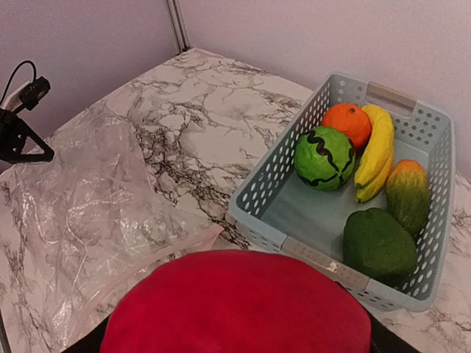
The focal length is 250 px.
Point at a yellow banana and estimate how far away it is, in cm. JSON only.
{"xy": [380, 147], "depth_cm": 27.1}
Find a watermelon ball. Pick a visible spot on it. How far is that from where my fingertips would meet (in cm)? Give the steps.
Where the fingertips would meet: pixel (232, 303), depth ≈ 9.4 cm
Watermelon ball: pixel (324, 152), depth ≈ 26.7 cm
Ahead = object depth - fingertip depth = 26.7 - 9.4 = 17.3 cm
Right of the fingertips ≈ 10.4 cm
Down from the fingertips ≈ -7.6 cm
Total distance = √(ahead² + right² + down²) = √(17.3² + 10.4² + (-7.6)²) = 21.6 cm
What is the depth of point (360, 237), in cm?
22.0
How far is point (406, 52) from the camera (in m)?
0.29
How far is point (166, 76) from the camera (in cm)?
59.4
